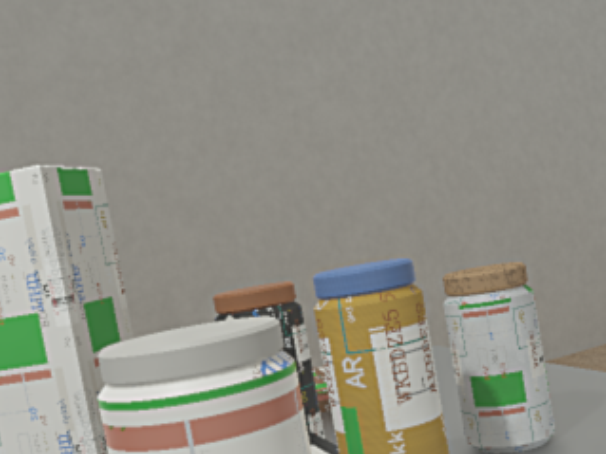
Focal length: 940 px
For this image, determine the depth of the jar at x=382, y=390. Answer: 52.5 cm
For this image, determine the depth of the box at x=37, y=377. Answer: 46.5 cm
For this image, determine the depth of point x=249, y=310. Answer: 70.2 cm
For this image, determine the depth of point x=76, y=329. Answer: 46.5 cm
